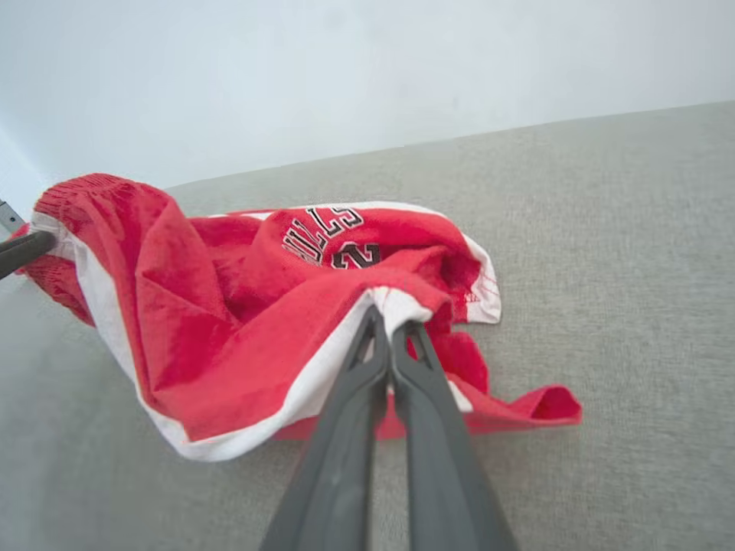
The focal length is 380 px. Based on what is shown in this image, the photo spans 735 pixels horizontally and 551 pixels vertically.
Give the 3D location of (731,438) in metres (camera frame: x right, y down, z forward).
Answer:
(0.134, 0.061, 0.123)

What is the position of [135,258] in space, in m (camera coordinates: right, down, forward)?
(-0.124, -0.009, 0.211)

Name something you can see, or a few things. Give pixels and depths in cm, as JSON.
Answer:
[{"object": "garment", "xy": [236, 307], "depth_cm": 22.1}]

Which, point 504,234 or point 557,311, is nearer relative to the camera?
point 557,311

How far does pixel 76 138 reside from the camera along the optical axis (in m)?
0.94

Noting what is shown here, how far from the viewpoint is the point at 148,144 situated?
2.860 ft

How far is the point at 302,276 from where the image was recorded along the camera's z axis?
189 mm

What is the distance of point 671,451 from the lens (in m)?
0.13

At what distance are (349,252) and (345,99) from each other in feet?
1.70

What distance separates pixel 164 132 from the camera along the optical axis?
833 millimetres

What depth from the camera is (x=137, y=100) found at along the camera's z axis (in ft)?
2.64

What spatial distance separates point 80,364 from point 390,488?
27.1 cm

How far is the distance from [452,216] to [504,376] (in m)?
0.14

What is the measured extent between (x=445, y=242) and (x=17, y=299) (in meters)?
0.54

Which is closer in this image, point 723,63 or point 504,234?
point 504,234

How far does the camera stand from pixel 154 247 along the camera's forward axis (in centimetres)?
20.5

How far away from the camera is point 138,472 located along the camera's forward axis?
216 millimetres

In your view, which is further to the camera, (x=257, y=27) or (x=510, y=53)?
(x=257, y=27)
